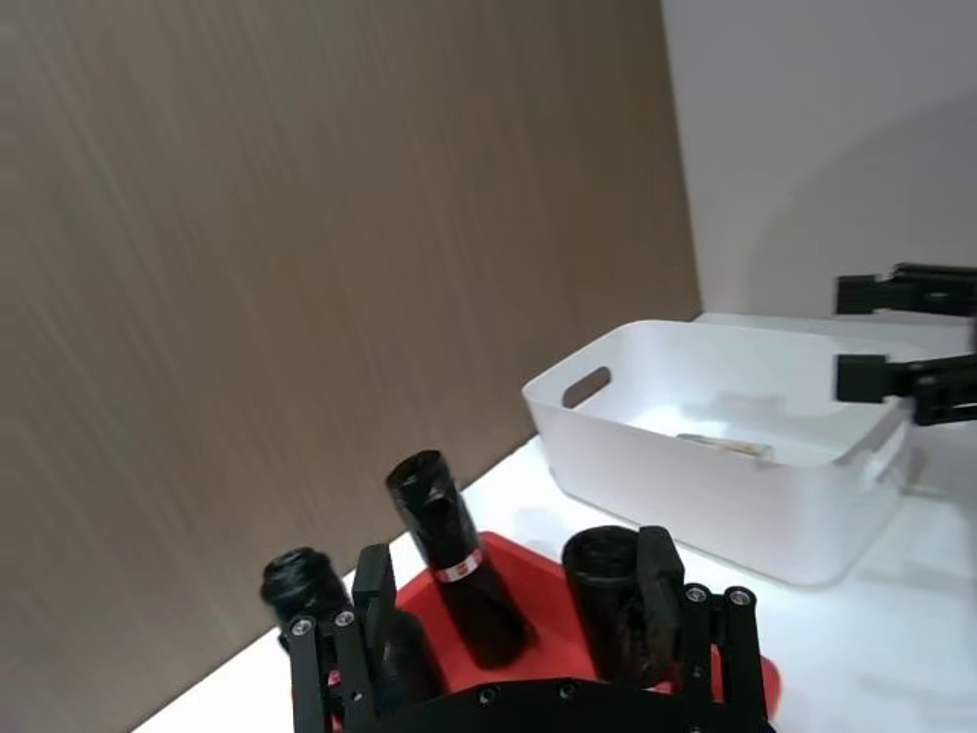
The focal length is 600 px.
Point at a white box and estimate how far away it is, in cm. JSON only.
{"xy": [791, 515], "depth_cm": 40.3}
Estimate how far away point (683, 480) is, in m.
0.459
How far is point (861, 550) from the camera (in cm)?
44.6
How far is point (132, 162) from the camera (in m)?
0.427
